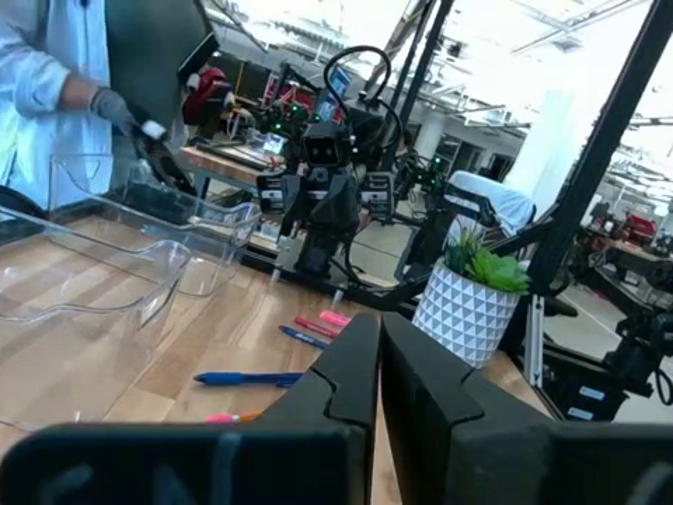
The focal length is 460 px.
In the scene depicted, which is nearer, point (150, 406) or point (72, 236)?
point (150, 406)

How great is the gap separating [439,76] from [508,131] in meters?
0.93

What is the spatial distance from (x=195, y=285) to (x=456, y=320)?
1.196 feet

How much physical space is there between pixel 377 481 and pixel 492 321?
33.1 centimetres

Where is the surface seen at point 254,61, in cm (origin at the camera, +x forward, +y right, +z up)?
(471.5, -84.6, 198.1)

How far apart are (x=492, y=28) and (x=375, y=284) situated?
15.296 feet

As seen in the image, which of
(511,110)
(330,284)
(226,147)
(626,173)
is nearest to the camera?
(330,284)

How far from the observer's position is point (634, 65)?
0.66 m

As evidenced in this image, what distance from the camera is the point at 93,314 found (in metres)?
0.45

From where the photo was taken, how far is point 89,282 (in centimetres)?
53.0

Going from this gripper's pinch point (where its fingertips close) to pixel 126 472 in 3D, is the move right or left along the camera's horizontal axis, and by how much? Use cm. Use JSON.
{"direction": "left", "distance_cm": 2.8}

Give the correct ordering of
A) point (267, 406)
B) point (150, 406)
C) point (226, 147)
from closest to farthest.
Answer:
point (150, 406)
point (267, 406)
point (226, 147)

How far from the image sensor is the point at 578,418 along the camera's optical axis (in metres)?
0.82

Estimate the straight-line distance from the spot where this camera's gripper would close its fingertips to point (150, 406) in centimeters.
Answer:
33.1

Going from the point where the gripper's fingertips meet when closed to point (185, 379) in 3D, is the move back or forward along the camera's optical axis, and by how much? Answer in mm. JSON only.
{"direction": "forward", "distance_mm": 316}

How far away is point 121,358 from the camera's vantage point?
42.3 cm

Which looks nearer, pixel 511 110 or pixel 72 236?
pixel 72 236

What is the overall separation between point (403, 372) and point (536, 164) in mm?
4455

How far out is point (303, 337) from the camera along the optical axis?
0.58 metres

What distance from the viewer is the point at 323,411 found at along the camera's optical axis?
0.06m

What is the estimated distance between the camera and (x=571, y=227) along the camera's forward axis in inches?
28.26

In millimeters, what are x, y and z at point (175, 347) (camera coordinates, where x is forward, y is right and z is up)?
(469, -165, -98)

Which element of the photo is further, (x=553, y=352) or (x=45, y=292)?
(x=553, y=352)

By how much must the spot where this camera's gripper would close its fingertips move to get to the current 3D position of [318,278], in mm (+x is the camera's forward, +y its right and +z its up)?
(655, -41, -24)

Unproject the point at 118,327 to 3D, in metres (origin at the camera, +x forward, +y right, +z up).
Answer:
(0.437, -0.209, -0.072)

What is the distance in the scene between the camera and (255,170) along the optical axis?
189.1 cm

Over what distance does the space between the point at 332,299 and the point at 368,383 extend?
680 millimetres
